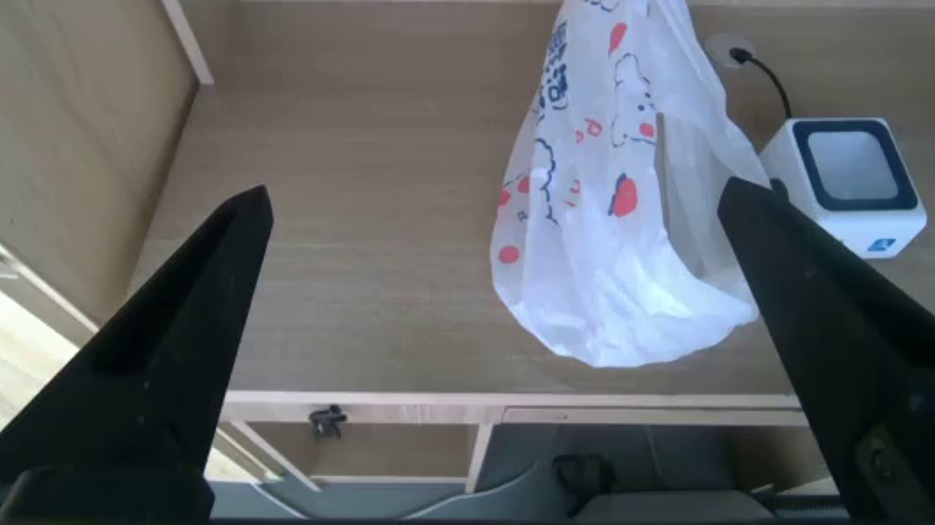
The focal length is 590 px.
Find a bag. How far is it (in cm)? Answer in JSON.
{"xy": [624, 288], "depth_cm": 38.3}
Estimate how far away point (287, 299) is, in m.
0.483
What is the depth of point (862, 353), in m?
0.084
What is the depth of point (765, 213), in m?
0.111
